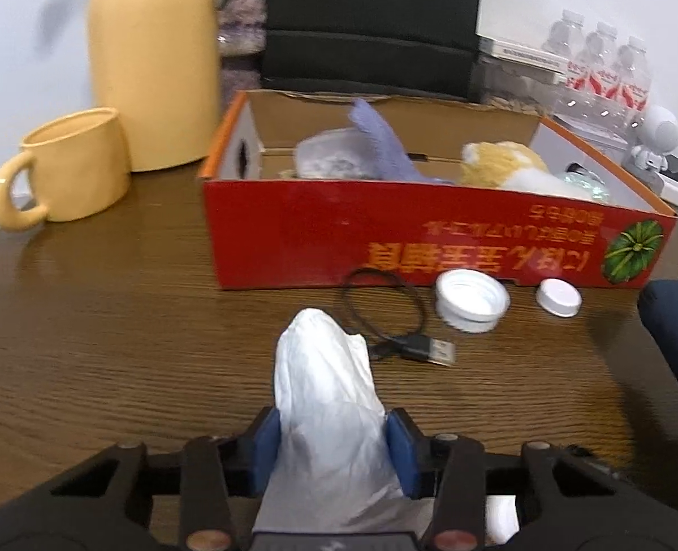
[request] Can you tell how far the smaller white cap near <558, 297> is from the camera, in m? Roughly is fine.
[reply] Roughly 0.24 meters from the viewpoint.
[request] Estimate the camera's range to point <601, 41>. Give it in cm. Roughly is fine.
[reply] I'd estimate 47 centimeters.
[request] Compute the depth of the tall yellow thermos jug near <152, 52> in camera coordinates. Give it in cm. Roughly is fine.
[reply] Approximately 32 centimeters.
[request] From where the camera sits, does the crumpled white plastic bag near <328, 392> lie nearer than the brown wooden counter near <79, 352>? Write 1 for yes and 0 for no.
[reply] 1
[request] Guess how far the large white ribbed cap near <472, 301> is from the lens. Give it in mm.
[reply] About 224 millimeters.
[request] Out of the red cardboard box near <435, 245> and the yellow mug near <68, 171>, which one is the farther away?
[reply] Looks like the yellow mug.
